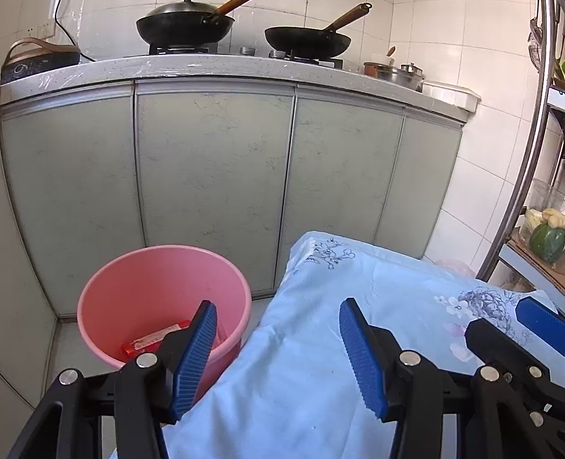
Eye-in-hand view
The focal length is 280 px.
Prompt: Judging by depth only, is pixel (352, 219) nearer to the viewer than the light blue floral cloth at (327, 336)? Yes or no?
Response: no

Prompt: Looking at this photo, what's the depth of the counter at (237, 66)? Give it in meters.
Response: 0.564

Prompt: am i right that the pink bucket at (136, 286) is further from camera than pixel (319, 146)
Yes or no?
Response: no

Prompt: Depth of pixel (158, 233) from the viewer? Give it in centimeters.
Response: 70.9

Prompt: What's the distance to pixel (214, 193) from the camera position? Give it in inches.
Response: 28.3

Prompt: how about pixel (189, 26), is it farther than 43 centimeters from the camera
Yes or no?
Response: yes

